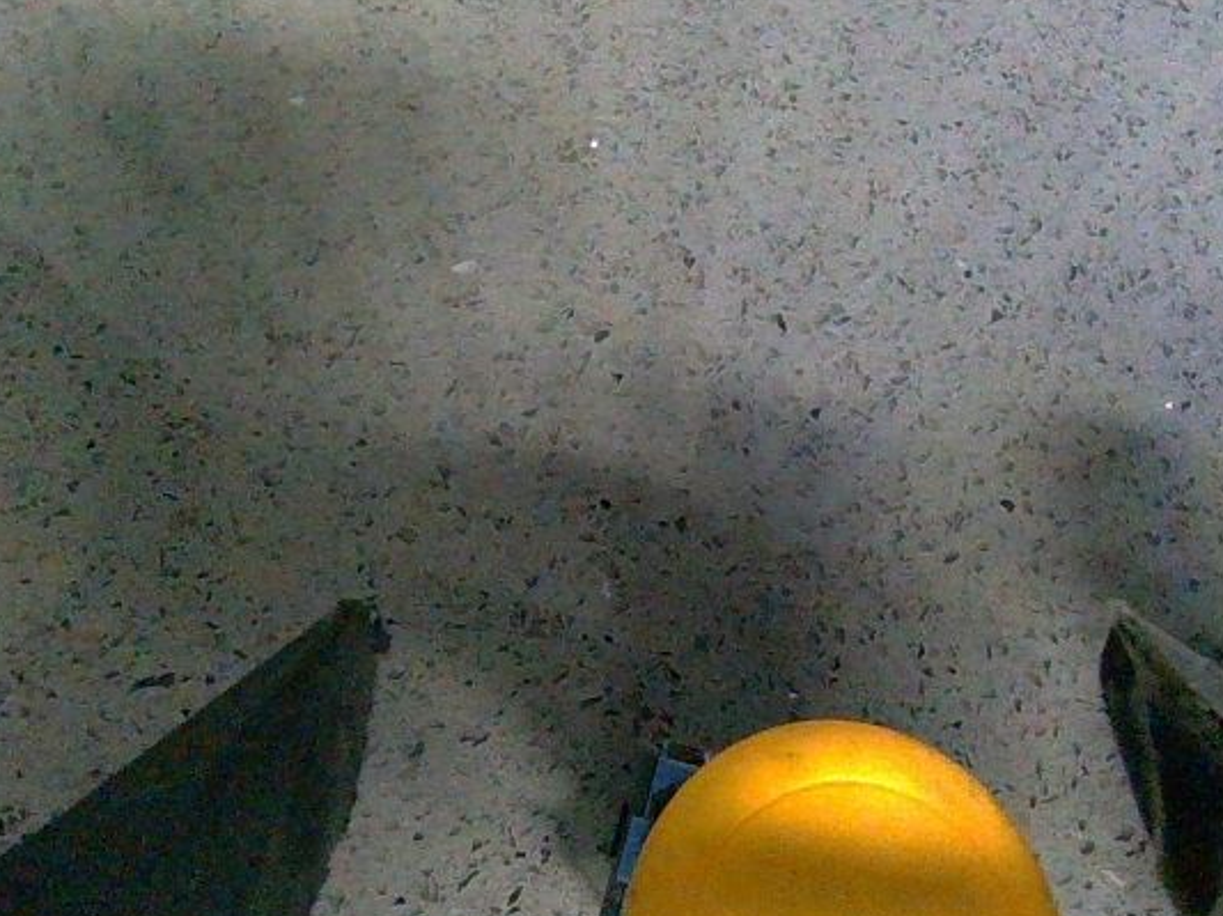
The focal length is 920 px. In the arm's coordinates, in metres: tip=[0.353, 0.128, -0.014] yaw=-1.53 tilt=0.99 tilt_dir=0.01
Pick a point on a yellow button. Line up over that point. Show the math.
Yellow button: at (840, 859)
Where the gripper would land: (677, 725)
Gap right in the image ≈ 0.006 m
Gap up in the image ≈ -0.023 m
Image right, in the arm's axes = (cos(yaw), sin(yaw)) = (cos(-1.53), sin(-1.53)) = (0.041, -0.999)
Image up, in the arm's axes = (-sin(yaw), cos(yaw)) = (0.999, 0.041)
Move = gap right * image right + gap up * image up = 0.006 * (0.041, -0.999) + (-0.023) * (0.999, 0.041) = (-0.023, -0.007) m
Goal = tip + move = (0.353, 0.128) + (-0.023, -0.007) = (0.330, 0.121) m
Length of the move = sqrt((-0.023)^2 + (-0.007)^2) = 0.024 m
Lined up before moving (within 0.02 m)? 0.024 >= 0.02, so no
